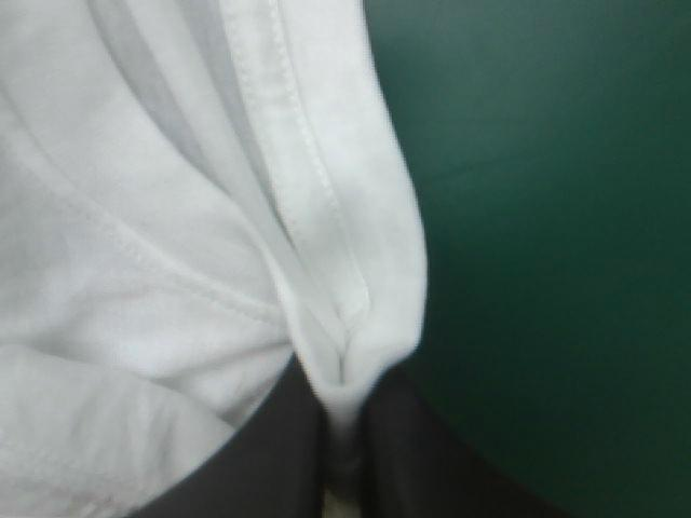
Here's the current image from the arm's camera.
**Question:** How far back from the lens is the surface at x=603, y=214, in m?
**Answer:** 0.106 m

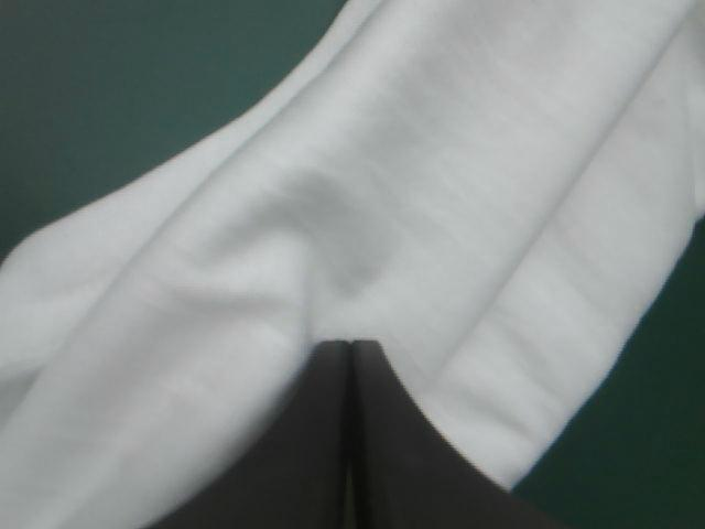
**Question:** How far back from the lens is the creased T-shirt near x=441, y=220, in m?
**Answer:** 0.126 m

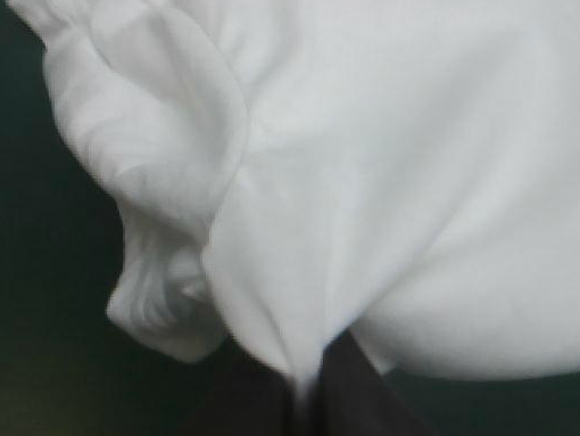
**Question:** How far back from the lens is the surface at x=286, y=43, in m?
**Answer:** 0.209 m

